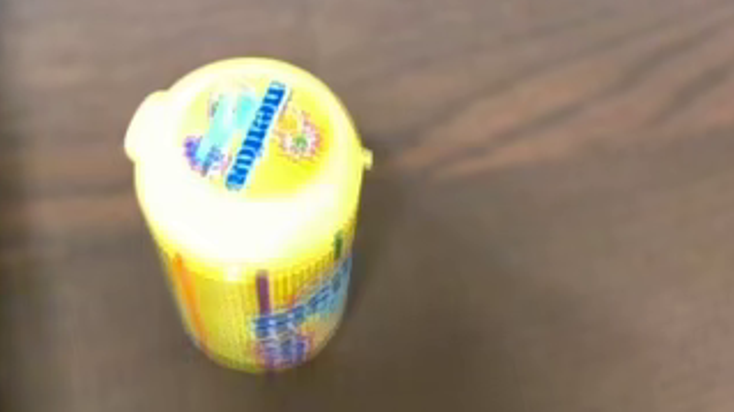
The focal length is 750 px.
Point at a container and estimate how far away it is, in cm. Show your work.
Location: (251, 159)
Edge pixels: (160, 247), (362, 176)
Size in the image = sqrt((362 - 160)**2 + (247 - 176)**2) = 214 px
True size ~ 5.3 cm
Depth = focal length * true size / size in the image = 750 * 5.3 / 214 = 18.6 cm
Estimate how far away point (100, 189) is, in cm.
27.9
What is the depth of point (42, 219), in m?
0.271
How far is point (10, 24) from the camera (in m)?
0.317
